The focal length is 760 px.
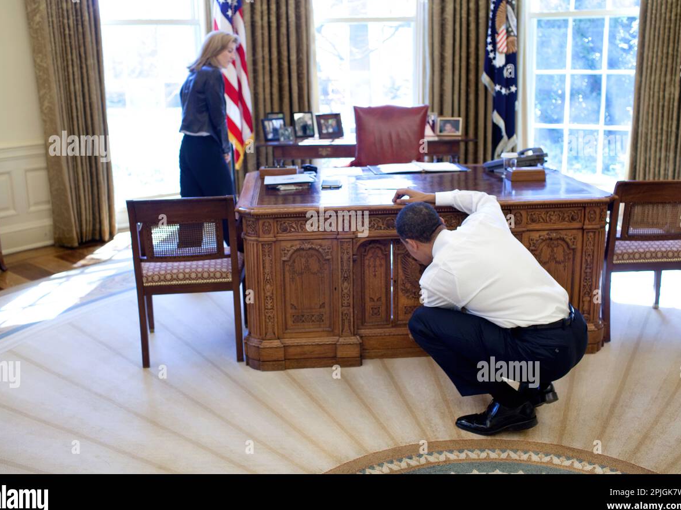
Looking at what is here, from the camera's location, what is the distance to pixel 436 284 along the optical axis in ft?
9.66

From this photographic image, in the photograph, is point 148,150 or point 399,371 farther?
point 148,150

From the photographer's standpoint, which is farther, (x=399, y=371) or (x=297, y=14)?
(x=297, y=14)

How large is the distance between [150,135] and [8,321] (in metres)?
2.82

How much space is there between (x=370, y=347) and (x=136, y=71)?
4.03 meters

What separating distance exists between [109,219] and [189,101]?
186 centimetres

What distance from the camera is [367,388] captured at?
3584 millimetres

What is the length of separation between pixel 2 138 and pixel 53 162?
420 millimetres

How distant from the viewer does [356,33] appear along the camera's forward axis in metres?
7.03

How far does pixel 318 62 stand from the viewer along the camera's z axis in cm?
703

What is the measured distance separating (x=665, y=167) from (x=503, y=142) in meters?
1.41

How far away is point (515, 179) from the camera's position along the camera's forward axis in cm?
419

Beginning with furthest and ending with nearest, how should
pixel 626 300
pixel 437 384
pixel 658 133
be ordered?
pixel 658 133, pixel 626 300, pixel 437 384

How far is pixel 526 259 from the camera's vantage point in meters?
2.95

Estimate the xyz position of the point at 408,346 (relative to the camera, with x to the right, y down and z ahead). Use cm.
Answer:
(35, 47, 392)

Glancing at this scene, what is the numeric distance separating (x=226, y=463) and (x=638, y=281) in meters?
3.34

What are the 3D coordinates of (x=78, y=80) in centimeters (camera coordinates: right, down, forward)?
(-211, -141, 606)

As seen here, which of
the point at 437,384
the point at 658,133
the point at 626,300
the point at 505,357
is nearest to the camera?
the point at 505,357

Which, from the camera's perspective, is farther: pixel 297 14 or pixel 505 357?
pixel 297 14

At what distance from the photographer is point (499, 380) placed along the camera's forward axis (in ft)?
9.95

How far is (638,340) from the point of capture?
4089 millimetres

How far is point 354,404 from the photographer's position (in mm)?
3426

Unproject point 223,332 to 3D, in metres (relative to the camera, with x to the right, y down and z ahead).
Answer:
(-0.67, 0.44, 4.33)
